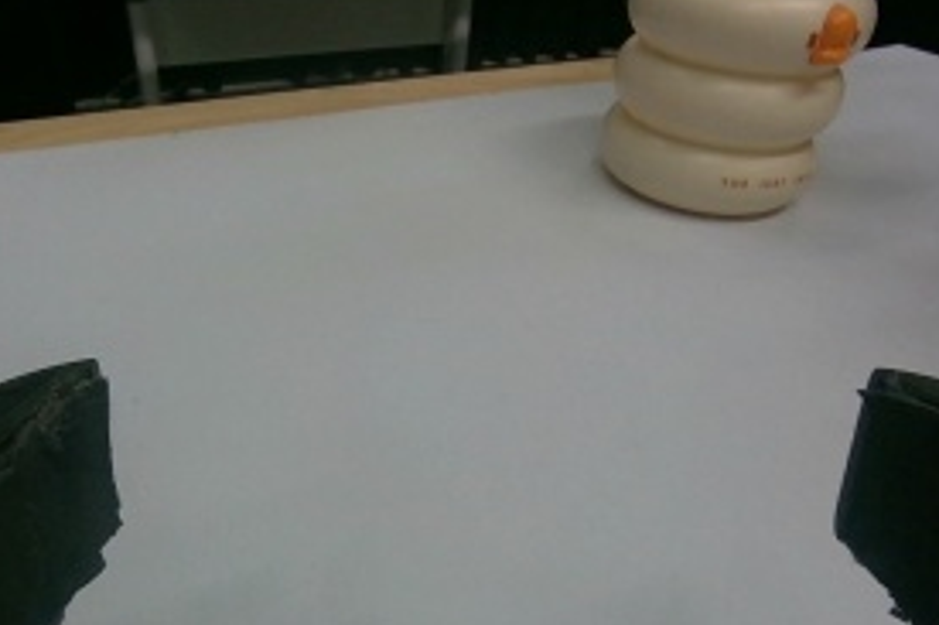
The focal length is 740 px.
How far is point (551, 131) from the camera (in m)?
0.424
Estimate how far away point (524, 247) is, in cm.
31.7
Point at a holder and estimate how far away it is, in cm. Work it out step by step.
Pixel: (729, 100)
Endpoints: (620, 57), (841, 101)
Apparent span = √((841 − 620)² + (101 − 57)²) = 225 px
Physical span ≈ 9.7 cm
Depth = focal length × physical span ÷ apparent span = 740 × 9.7 ÷ 225 = 31.9 cm
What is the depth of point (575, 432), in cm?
22.9
